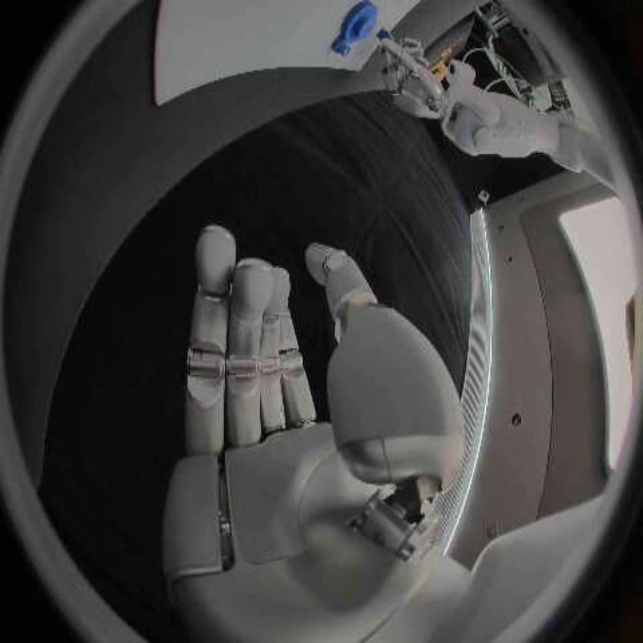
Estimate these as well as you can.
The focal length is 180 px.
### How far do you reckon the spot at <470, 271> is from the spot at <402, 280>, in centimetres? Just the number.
198.6

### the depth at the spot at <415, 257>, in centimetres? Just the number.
109.2

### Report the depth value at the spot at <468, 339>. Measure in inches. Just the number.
61.2

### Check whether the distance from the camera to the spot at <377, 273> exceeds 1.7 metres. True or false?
False.

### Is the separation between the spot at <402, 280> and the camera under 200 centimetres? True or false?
True.

